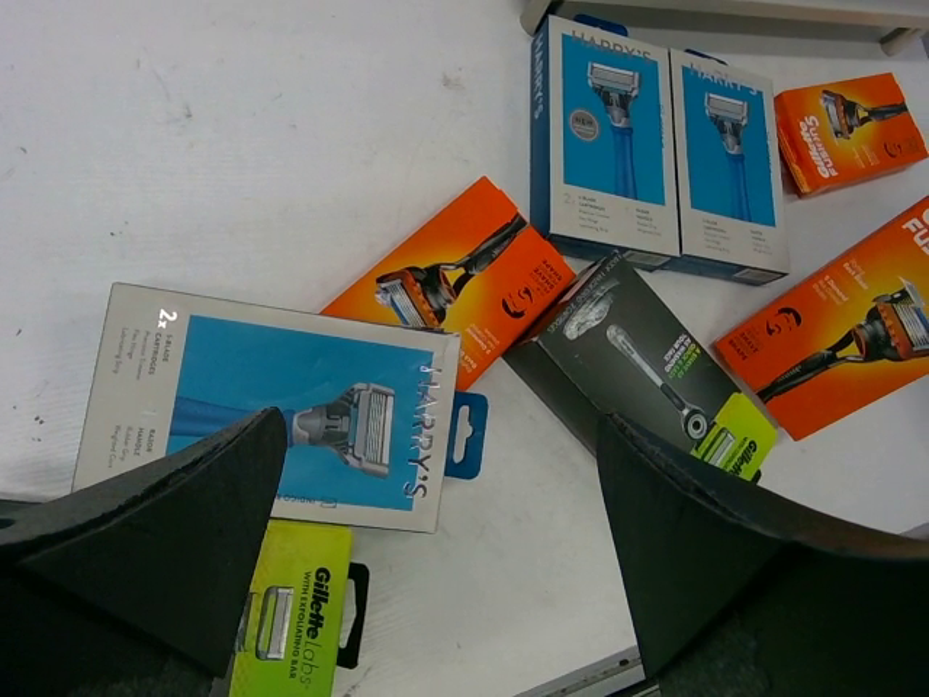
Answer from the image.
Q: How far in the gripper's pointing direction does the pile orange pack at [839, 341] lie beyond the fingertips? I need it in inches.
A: Around 7.9in to go.
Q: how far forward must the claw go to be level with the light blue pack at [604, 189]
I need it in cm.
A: 28.7cm along the approach axis.
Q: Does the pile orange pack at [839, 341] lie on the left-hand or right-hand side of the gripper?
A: That's right.
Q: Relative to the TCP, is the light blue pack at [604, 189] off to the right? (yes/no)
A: Yes
